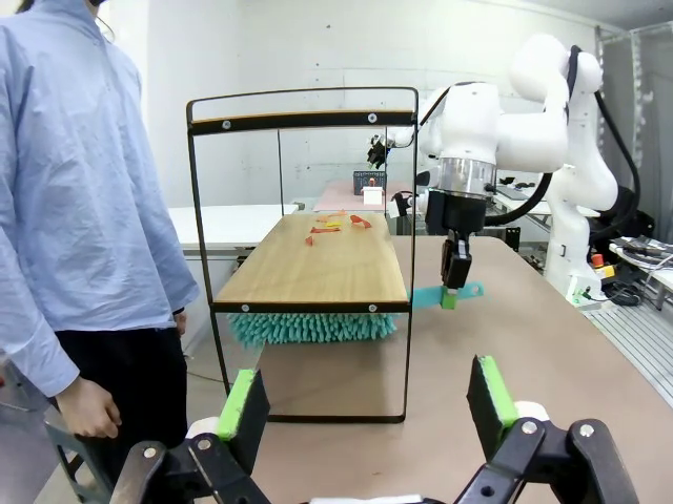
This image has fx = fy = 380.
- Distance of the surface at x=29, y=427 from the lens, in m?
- 1.29 m
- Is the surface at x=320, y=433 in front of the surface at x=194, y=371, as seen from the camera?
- yes
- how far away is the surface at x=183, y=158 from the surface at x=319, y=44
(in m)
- 1.94 m
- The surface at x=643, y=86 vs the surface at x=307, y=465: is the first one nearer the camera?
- no
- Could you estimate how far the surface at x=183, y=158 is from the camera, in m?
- 2.13 m
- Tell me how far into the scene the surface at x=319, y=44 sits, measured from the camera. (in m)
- 3.21 m
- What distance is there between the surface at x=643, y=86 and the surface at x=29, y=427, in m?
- 5.21 m
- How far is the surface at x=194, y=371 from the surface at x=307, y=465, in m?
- 1.88 m
